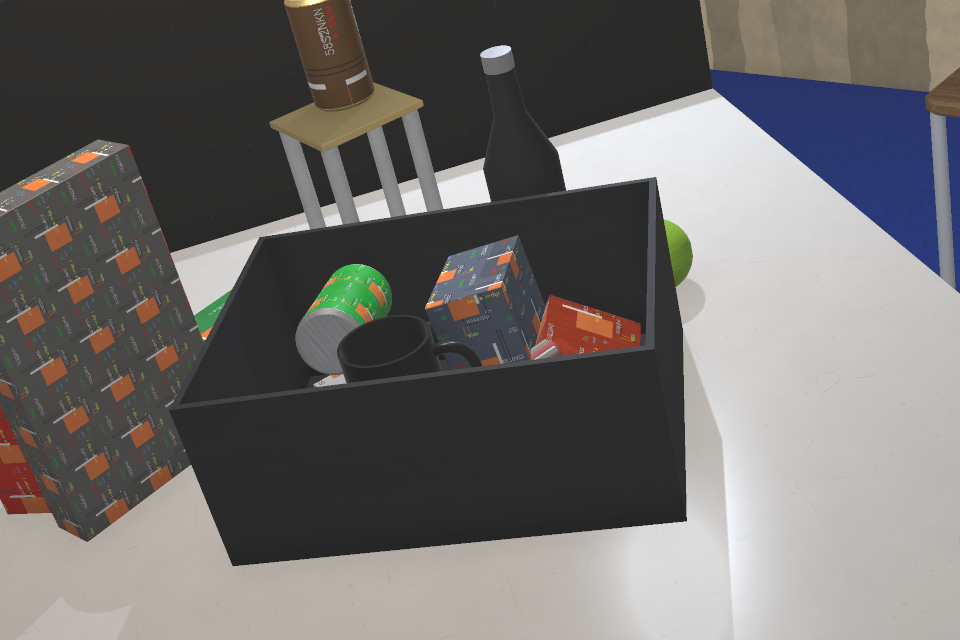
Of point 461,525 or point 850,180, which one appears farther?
point 850,180

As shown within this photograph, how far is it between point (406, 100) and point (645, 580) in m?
0.594

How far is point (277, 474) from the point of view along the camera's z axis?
1.157 metres

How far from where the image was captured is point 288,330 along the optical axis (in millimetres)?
1414

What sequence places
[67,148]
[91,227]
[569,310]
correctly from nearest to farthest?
[91,227], [569,310], [67,148]

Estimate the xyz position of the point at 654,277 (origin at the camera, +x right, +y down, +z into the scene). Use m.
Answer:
(0.144, -0.035, 1.142)

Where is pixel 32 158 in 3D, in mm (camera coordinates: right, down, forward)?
(-571, -206, 1764)

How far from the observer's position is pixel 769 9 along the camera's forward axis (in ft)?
12.967

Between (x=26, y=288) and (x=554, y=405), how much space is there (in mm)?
476

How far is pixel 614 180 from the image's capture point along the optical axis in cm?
171.3

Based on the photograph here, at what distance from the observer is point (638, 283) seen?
4.456 ft

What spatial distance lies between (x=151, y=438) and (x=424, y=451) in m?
0.339

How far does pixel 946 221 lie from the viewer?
2.741 metres

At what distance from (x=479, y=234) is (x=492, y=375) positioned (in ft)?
0.980

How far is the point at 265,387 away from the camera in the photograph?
133.2 cm

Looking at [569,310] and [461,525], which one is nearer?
[461,525]

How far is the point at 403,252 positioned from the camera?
1370 millimetres
